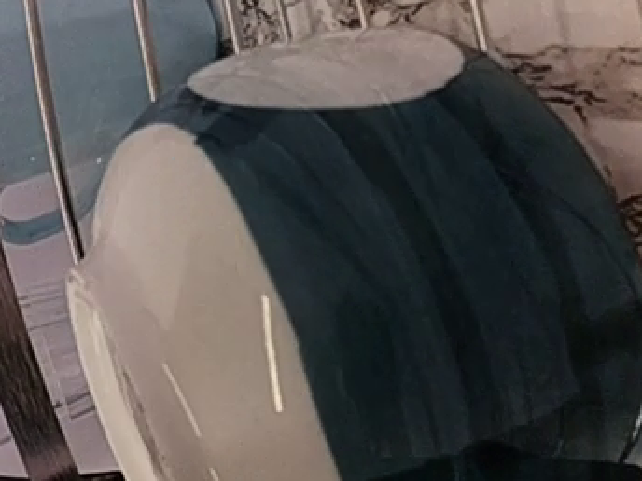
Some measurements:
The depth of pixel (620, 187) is 11.2cm.
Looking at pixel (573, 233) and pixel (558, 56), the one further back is pixel (558, 56).
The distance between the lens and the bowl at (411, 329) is 7.1cm.
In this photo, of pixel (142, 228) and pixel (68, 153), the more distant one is pixel (68, 153).
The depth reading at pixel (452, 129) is 8.1cm.
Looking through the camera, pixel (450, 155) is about 7.9cm away.
